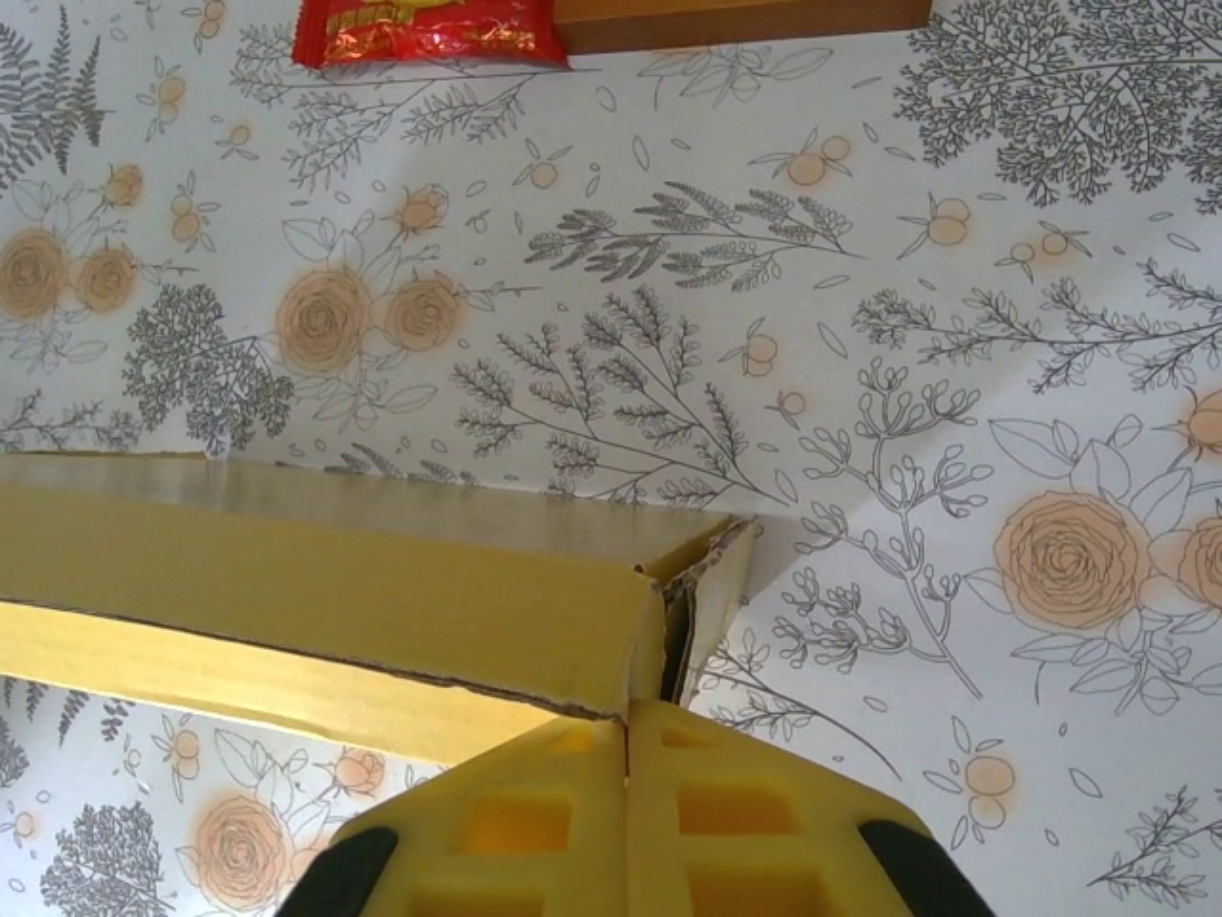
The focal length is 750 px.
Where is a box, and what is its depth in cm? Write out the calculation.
Location: (596, 27)
Edges: (560, 26), (917, 26)
Size in pixels = 917 − 560 = 357 px
Physical size ≈ 11.5 cm
Distance = focal length × physical size ÷ size in pixels = 750 × 11.5 ÷ 357 = 24.2 cm
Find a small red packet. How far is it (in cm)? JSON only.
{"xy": [337, 29], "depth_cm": 27.2}
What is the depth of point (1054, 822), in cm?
20.5
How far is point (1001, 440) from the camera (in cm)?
21.8
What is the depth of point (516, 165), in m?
0.265
